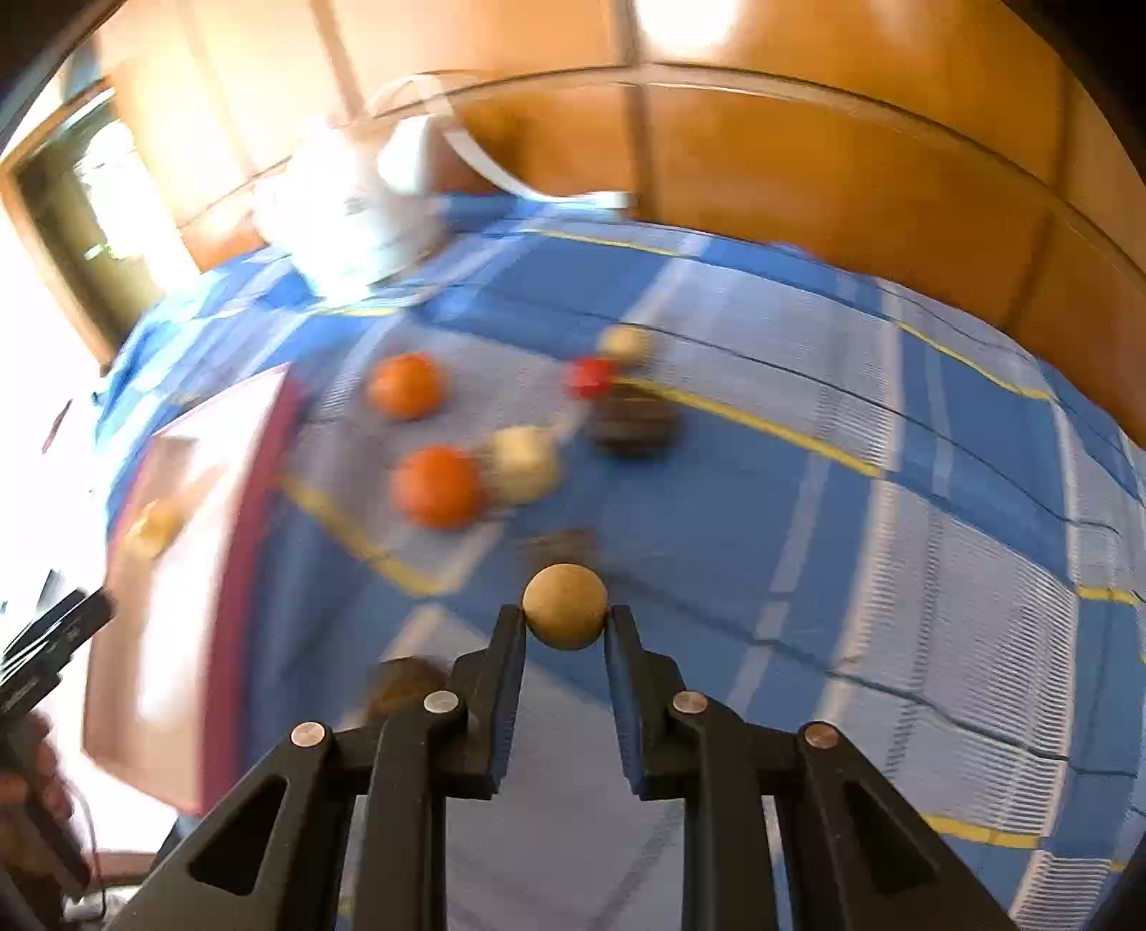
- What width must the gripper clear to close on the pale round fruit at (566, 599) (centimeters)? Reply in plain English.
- I'd put it at 2.2 centimetres.
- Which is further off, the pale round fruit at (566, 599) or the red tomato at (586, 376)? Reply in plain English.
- The red tomato, by depth.
